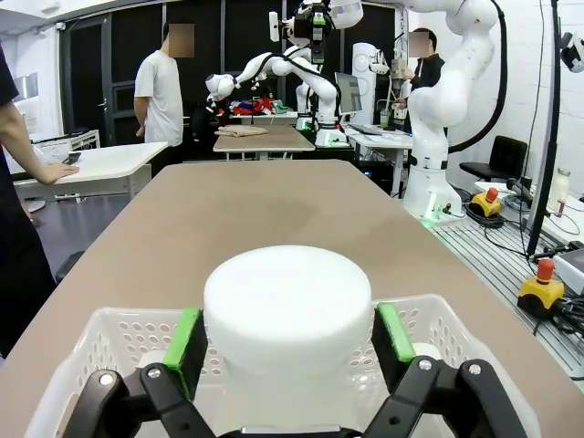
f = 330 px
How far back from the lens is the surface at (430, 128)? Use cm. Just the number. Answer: 86.0
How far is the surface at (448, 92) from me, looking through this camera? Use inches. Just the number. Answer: 29.4
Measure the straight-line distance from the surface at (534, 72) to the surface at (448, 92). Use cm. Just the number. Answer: 242.3
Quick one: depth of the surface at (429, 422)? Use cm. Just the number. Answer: 21.4
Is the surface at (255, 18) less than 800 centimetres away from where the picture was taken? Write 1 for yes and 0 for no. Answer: 1
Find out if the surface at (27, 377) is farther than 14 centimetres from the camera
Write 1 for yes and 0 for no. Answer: 1
